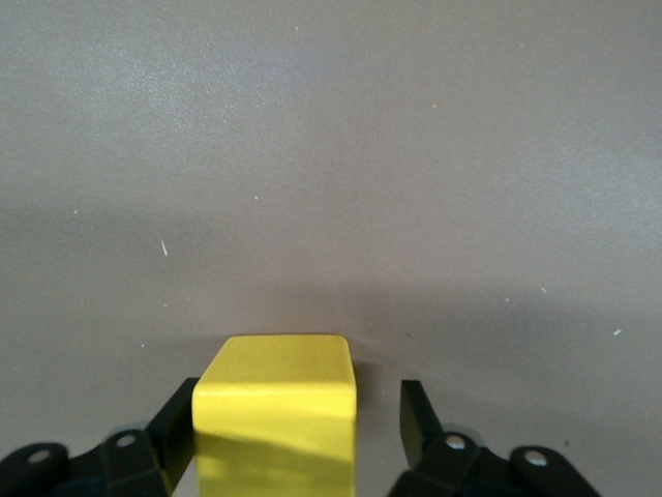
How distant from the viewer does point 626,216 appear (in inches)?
6.37

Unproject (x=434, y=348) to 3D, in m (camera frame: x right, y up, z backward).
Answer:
(0.043, -0.041, -0.168)

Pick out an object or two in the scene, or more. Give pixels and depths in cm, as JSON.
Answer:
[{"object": "yellow block", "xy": [278, 409], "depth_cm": 11.9}]

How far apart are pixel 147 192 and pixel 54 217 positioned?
1.60 inches

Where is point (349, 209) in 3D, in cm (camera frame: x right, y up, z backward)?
(0.6, 1.6, -16.2)

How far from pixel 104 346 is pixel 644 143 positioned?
237 mm

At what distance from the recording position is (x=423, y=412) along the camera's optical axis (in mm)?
126

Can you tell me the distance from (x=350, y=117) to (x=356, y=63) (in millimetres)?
21

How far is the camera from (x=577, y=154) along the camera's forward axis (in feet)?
0.522

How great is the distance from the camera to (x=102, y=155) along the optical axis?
160 mm

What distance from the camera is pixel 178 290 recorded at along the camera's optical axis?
0.545 feet

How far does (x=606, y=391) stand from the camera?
0.558 ft

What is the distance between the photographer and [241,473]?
120 millimetres

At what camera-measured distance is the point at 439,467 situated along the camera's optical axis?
0.099 meters

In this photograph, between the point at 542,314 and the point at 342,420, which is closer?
the point at 342,420

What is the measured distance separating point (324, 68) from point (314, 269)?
0.261ft

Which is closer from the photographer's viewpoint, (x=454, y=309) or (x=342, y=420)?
(x=342, y=420)

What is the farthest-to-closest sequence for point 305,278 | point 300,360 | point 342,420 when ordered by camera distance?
point 305,278 > point 300,360 > point 342,420
